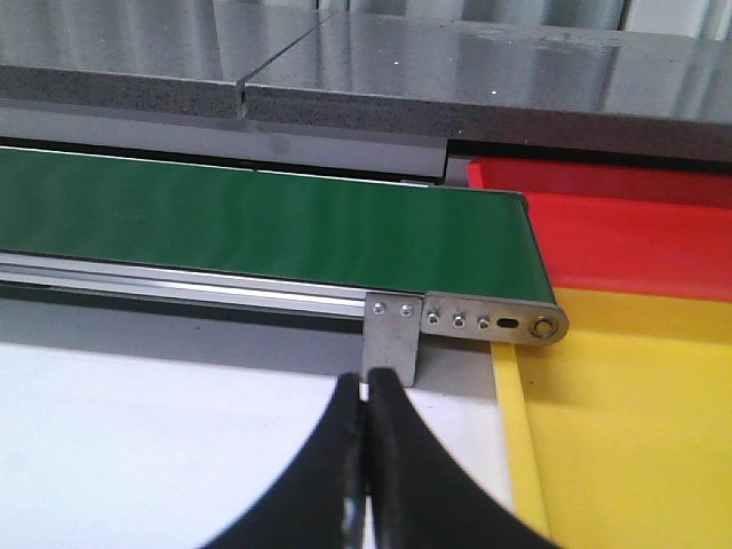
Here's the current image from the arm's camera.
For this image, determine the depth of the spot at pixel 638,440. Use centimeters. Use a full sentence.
From where the picture was taken, the spot at pixel 638,440 is about 32.2 centimeters away.
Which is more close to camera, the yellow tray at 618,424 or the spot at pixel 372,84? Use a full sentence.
Comparing how far the yellow tray at 618,424 and the spot at pixel 372,84 are from the camera, the nearer is the yellow tray at 618,424.
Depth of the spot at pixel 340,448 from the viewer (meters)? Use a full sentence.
Relative to the camera, the spot at pixel 340,448 sits at a depth of 0.083 meters.
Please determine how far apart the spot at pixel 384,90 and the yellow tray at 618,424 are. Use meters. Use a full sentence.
The distance separating the spot at pixel 384,90 and the yellow tray at 618,424 is roughly 0.407 meters.
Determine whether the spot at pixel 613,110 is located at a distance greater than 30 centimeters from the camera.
Yes
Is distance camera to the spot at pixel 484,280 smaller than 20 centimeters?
No
